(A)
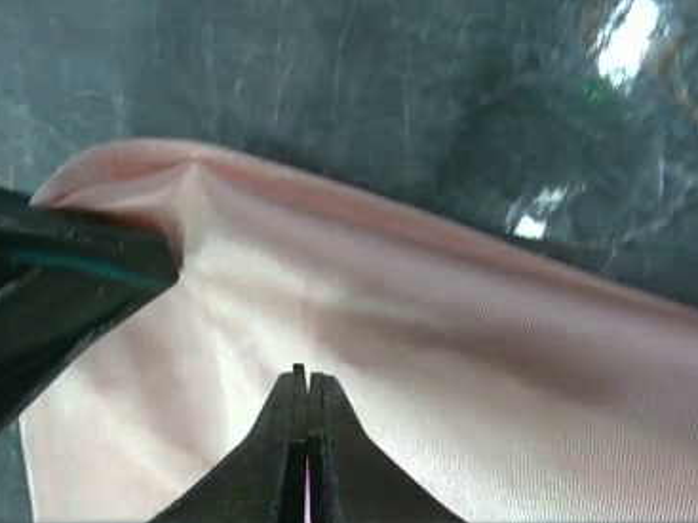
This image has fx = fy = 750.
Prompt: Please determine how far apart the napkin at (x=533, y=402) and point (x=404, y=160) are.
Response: 2.1 inches

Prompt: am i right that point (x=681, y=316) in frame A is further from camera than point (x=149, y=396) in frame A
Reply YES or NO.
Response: NO

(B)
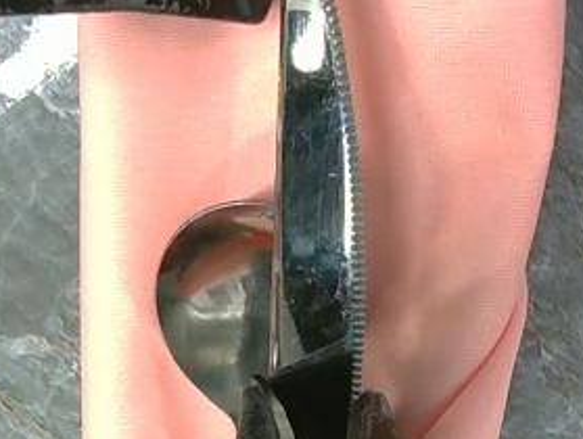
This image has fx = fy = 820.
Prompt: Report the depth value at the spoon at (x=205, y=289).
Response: 5.5 inches

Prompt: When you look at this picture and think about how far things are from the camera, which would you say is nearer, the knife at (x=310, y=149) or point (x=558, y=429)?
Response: The knife at (x=310, y=149)

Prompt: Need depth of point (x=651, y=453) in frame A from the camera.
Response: 5.0 inches

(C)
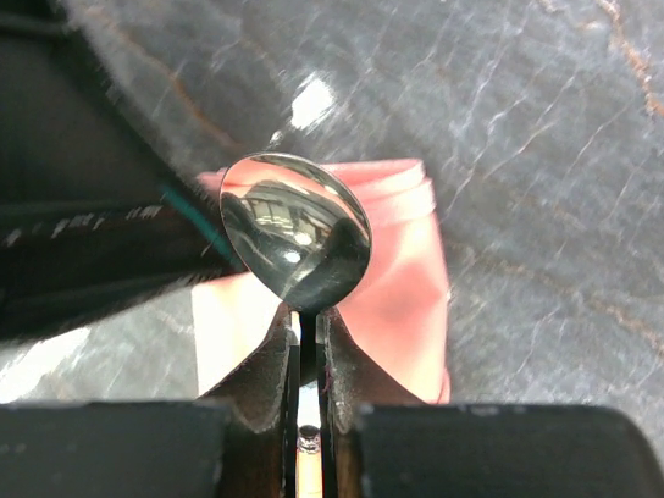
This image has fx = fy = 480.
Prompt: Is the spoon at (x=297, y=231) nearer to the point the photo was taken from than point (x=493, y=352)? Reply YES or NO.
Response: YES

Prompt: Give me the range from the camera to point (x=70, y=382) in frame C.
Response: 7.3 inches

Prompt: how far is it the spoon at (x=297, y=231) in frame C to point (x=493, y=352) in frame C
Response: 3.5 inches

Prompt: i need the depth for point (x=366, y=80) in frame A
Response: 5.9 inches

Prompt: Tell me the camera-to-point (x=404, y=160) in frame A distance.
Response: 5.9 inches

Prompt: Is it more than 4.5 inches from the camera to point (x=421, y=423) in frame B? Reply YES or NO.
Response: YES

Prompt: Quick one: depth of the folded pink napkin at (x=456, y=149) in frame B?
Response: 5.5 inches

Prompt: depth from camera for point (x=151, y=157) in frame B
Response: 5.9 inches

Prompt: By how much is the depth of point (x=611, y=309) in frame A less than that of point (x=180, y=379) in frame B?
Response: 1.2 inches

